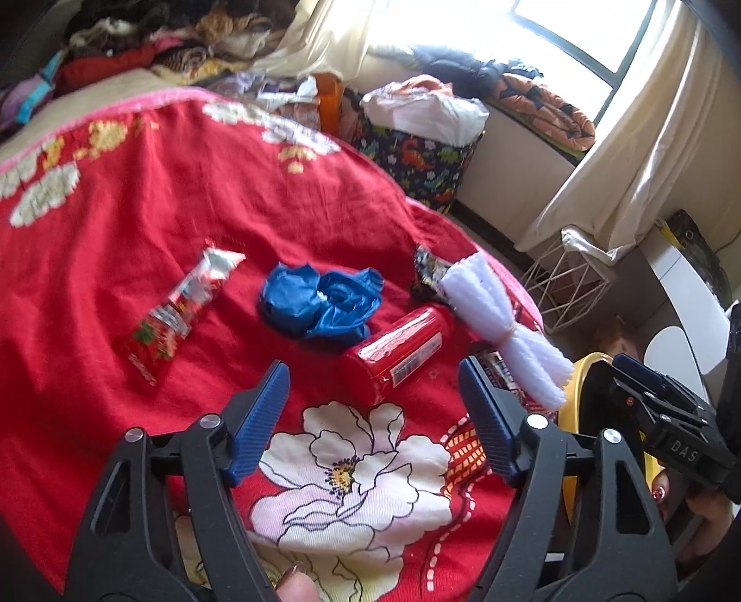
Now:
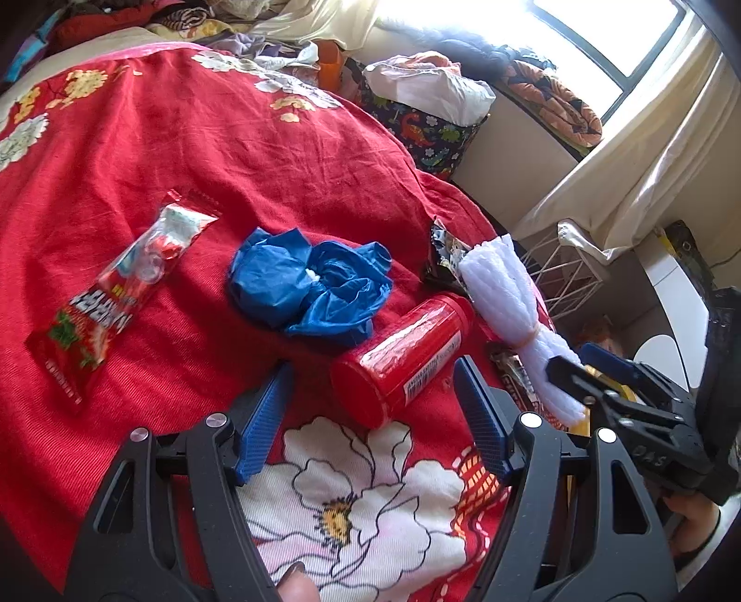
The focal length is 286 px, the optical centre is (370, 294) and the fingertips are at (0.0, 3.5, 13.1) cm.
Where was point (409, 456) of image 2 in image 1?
[402, 431]
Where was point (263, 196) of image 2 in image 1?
[280, 238]
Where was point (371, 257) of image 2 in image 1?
[366, 280]
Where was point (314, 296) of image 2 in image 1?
[324, 310]
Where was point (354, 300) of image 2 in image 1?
[353, 311]
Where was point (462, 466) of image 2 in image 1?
[449, 442]
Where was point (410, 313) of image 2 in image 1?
[399, 320]
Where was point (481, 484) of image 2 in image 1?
[466, 457]
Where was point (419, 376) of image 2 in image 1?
[403, 365]
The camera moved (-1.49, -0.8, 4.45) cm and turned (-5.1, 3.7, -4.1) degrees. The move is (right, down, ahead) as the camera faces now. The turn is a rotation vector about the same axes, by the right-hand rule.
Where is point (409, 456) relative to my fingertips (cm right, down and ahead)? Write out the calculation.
Same point in image 1: (402, 431)
Lens distortion: too large to triangulate
Estimated depth ≈ 11.6 cm
Right of the camera ≈ 1.8 cm
Down from the camera ≈ 7.5 cm
Offset = (right, down, depth) - fingertips = (1.8, 7.5, 11.6) - (0.0, 3.5, 13.1) = (1.8, 4.0, -1.5) cm
Between the fingers? no
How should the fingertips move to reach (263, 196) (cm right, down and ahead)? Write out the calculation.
Same point in image 1: (280, 238)
Lens distortion: small
Without the rotation = (280, 238) rotated by (5.1, -3.7, 4.1) degrees = (262, 202)
Parallax in y = 202 - 196 = 6 px, too small to triangulate
Estimated depth ≈ 15.5 cm
Right of the camera ≈ -6.4 cm
Down from the camera ≈ -5.8 cm
Offset = (right, down, depth) - fingertips = (-6.4, -5.8, 15.5) - (0.0, 3.5, 13.1) = (-6.4, -9.3, 2.4) cm
Between the fingers? no
